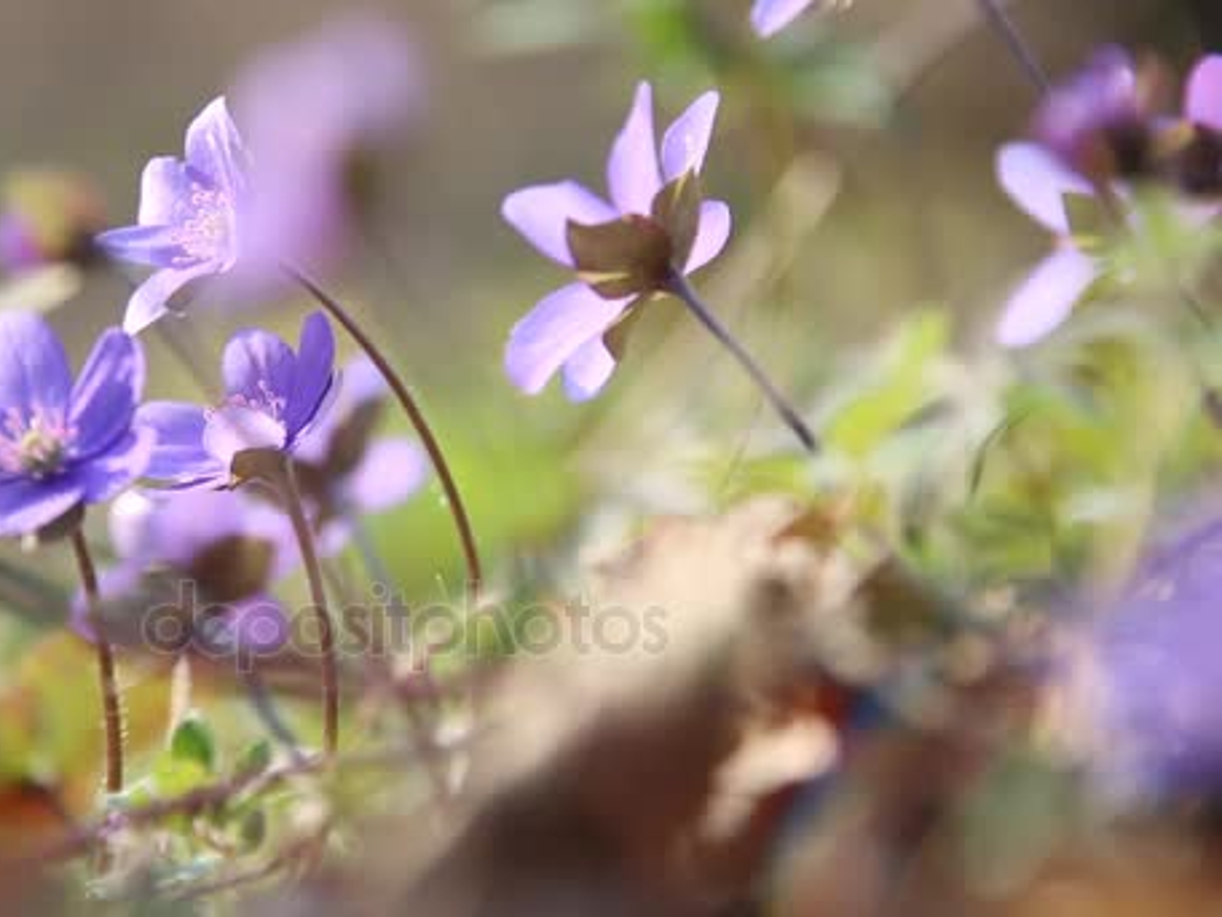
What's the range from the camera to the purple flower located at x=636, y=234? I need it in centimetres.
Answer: 22.9 centimeters.
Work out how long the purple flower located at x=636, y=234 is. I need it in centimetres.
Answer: 2.8 centimeters.
